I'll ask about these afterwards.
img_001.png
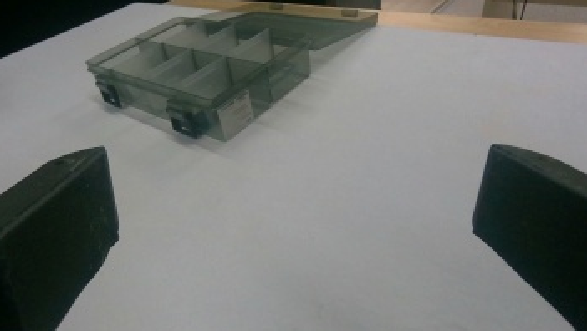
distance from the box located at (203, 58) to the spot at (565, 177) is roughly 32 centimetres
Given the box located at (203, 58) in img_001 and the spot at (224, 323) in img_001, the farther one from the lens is the box located at (203, 58) in img_001.
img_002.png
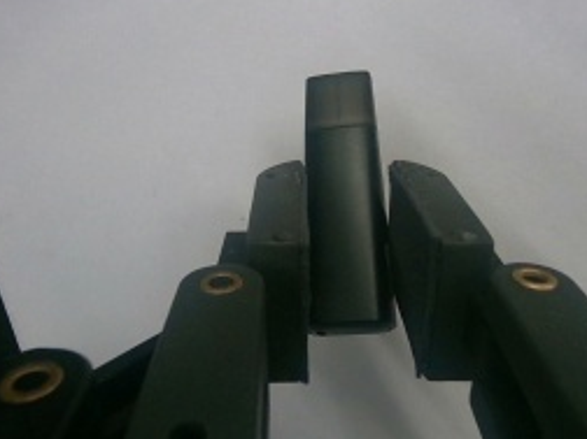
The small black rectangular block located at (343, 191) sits 11 centimetres from the camera.
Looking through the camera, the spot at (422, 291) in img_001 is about 18 centimetres away.
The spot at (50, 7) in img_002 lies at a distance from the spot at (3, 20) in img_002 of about 2 centimetres.
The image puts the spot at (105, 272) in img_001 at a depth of 21 centimetres.
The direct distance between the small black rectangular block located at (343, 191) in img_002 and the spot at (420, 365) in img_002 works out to 4 centimetres.
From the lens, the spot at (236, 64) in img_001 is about 32 centimetres away.
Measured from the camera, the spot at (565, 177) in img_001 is 7 centimetres away.
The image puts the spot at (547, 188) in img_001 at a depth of 8 centimetres.
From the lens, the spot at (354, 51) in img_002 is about 17 centimetres away.
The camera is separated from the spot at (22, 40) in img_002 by 20 centimetres.
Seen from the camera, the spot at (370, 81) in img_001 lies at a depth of 34 centimetres.
